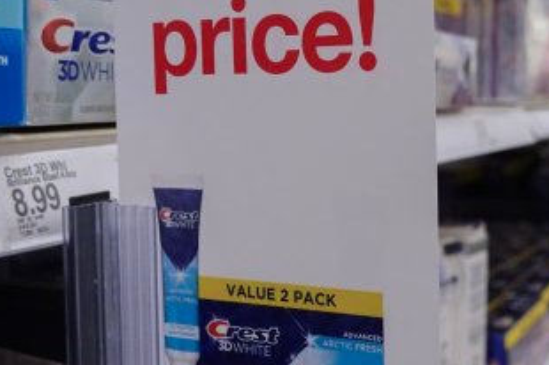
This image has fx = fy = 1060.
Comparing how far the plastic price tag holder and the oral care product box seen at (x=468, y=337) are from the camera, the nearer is the plastic price tag holder.
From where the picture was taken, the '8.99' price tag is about 33 cm away.
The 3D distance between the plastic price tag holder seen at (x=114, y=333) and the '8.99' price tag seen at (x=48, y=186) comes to 5 cm.
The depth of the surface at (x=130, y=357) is 35 cm.
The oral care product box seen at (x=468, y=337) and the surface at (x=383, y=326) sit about 18 cm from each other.
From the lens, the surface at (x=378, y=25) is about 32 cm away.
